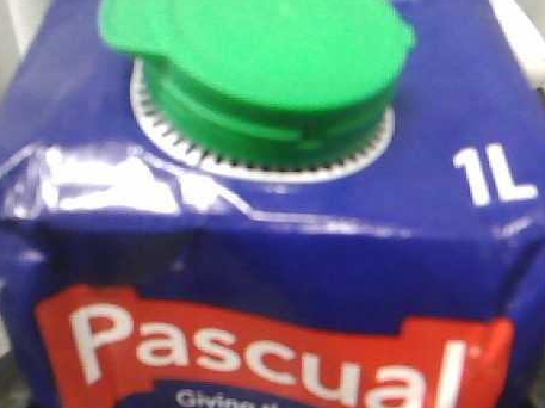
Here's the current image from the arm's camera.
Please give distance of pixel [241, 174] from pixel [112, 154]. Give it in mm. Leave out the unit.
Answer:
13
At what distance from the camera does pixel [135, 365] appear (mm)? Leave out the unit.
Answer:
65
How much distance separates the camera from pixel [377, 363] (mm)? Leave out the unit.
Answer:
62
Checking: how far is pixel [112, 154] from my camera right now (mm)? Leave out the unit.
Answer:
57
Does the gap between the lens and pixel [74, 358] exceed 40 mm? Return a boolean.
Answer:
True
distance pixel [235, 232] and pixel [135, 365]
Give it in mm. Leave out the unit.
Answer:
23
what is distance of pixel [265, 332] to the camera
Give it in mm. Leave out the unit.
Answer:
61
